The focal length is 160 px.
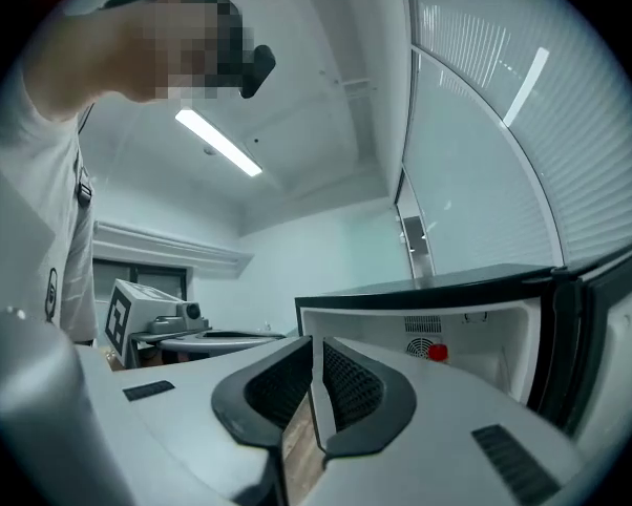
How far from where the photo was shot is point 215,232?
2.673 m

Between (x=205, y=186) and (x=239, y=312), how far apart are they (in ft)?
8.248

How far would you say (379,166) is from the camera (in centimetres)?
254.7

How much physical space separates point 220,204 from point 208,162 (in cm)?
93.9

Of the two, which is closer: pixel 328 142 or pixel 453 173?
pixel 453 173

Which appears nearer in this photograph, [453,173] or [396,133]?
[453,173]

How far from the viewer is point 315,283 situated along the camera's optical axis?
2.539 m

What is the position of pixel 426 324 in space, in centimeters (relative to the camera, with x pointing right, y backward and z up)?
(25.3, -30.0, -16.4)

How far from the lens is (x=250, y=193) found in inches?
121.78

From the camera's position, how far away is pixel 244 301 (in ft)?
9.578

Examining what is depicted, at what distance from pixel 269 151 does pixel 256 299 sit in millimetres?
2608

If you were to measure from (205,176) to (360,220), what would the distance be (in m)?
2.779

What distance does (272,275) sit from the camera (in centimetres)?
283.5

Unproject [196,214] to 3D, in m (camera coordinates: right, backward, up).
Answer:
(-2.043, -2.329, 0.668)

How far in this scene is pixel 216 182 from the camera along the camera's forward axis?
2.513 metres

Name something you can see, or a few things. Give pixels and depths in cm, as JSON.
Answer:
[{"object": "strip light", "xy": [219, 142], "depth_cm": 127.0}]

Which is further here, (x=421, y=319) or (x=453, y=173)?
(x=453, y=173)

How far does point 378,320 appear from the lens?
398 millimetres
